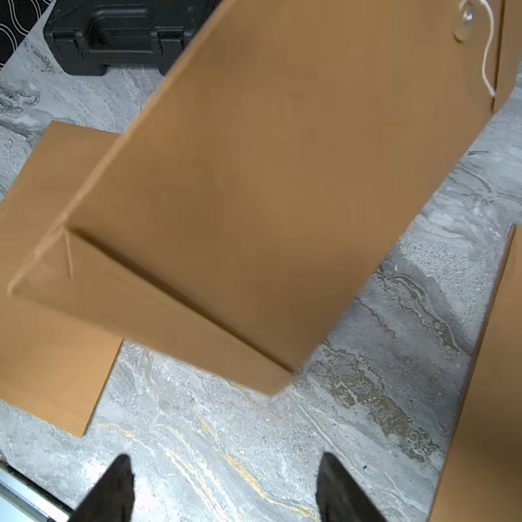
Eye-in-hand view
Advance the TCP 60 mm along its approach direction: would it remain short of the file bag @ x=254, y=203?
1: No
2: Yes
2
quick check: the file bag @ x=254, y=203 left or right of the tool tip
1: right
2: left
1
